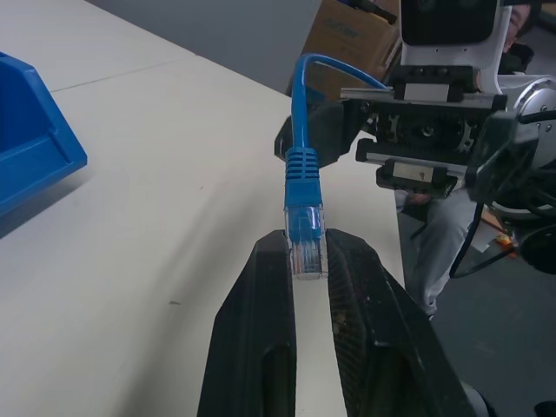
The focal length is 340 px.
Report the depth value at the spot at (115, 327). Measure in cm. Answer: 18.4 cm.
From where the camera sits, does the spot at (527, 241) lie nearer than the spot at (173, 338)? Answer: No.
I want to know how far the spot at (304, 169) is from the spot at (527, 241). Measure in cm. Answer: 25.5 cm.
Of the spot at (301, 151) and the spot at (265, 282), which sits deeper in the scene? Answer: The spot at (301, 151).
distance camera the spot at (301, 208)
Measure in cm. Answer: 10.1 cm.
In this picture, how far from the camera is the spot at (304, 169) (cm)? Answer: 10.9 cm.
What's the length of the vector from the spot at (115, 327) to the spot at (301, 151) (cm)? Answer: 14.5 cm.
